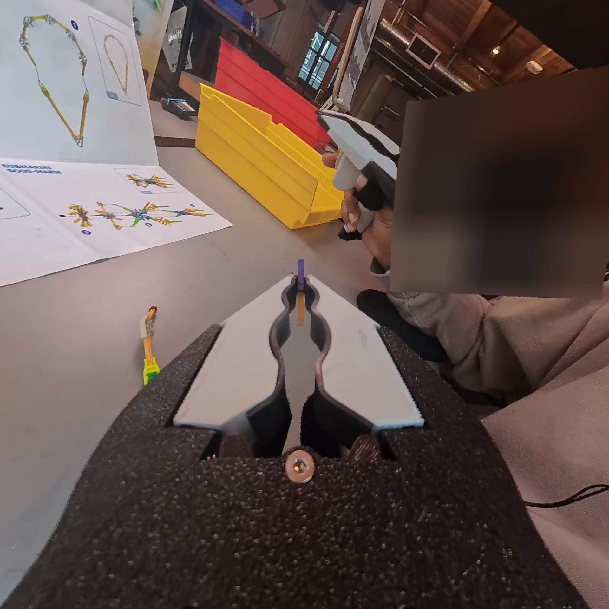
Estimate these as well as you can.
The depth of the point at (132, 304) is 20.9cm.
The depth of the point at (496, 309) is 38.7cm.
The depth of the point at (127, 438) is 6.0cm.
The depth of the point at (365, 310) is 39.2cm.
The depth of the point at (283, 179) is 43.4cm.
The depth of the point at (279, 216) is 47.0cm.
